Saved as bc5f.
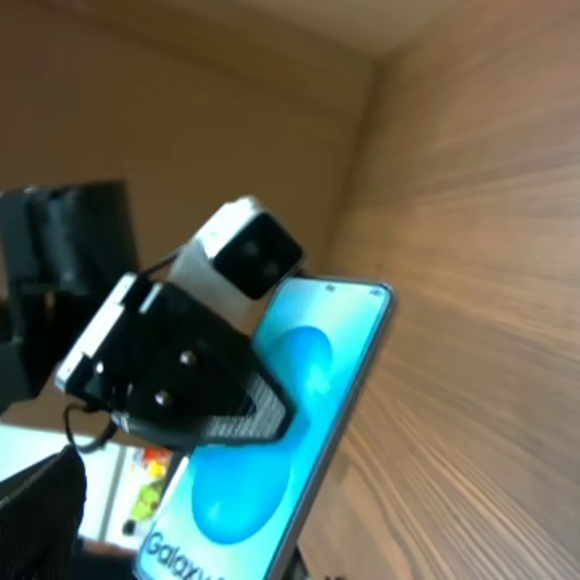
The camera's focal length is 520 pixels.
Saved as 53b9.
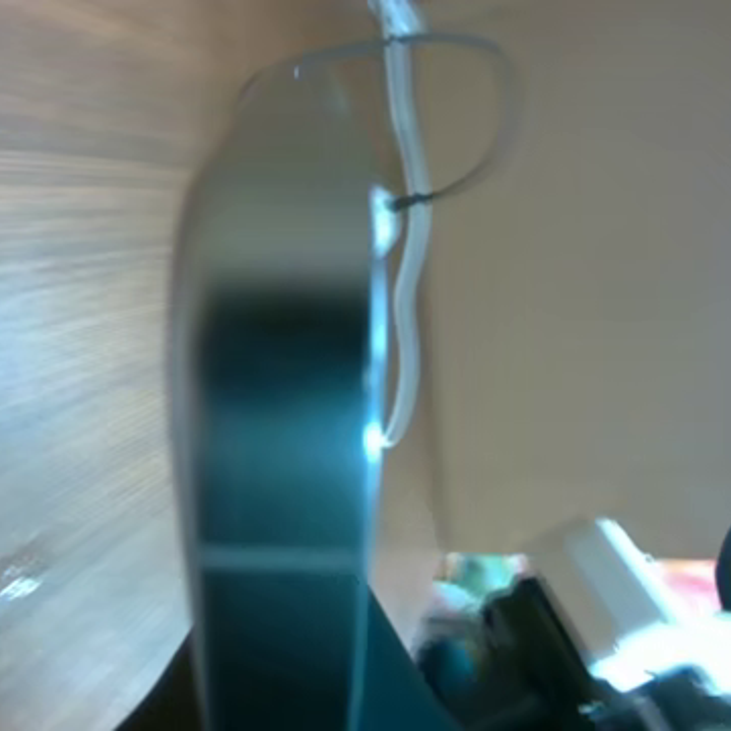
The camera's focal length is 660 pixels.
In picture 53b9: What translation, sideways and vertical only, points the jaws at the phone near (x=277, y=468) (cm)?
Shift 0.1 cm left and 4.3 cm up.
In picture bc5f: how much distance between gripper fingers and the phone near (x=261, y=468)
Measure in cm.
Estimated at 11.6 cm.
